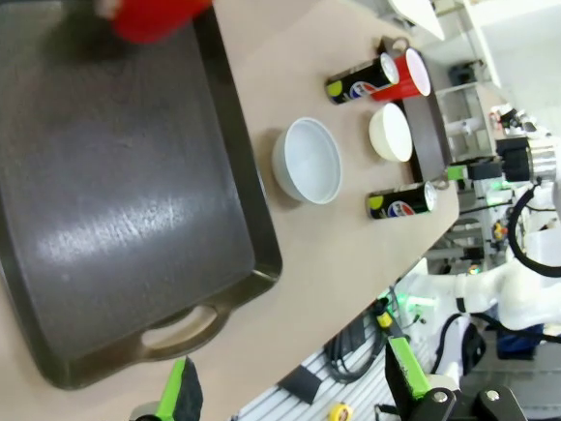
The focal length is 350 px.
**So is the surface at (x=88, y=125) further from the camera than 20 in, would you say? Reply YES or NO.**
NO

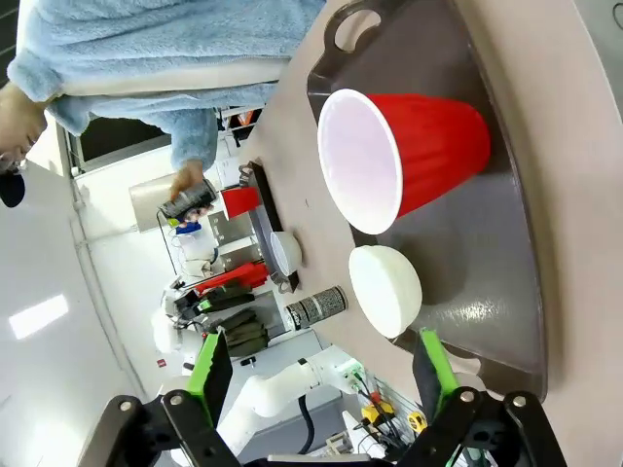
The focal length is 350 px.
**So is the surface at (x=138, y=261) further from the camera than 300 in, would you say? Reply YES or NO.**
NO

